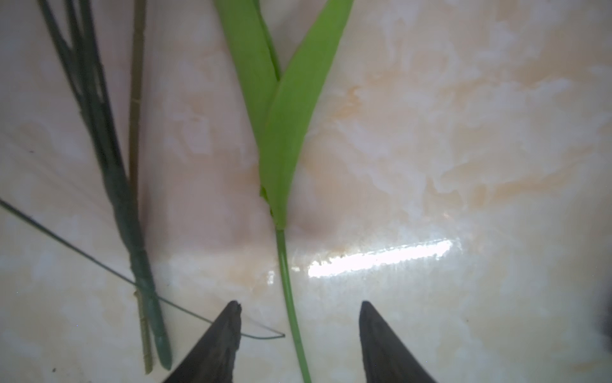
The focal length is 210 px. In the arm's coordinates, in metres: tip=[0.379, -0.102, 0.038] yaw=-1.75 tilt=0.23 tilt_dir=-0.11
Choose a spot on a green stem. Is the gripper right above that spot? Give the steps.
Green stem: pixel (281, 248)
Going straight down, the gripper lands at: (296, 272)
Offset right in the image ~ -0.009 m
Offset up in the image ~ 0.016 m
Image right, in the arm's axes = (cos(yaw), sin(yaw)) = (cos(-1.75), sin(-1.75)) = (-0.178, -0.984)
Image up, in the arm's axes = (-sin(yaw), cos(yaw)) = (0.984, -0.178)
Move = offset right * image right + offset up * image up = -0.009 * (-0.178, -0.984) + 0.016 * (0.984, -0.178) = (0.017, 0.006) m
Goal = tip + move = (0.379, -0.102) + (0.017, 0.006) = (0.396, -0.096) m
Distance to move = sqrt(0.017**2 + 0.006**2) = 0.018 m
Lined up (within 0.02 m)? 0.018 < 0.02, so yes
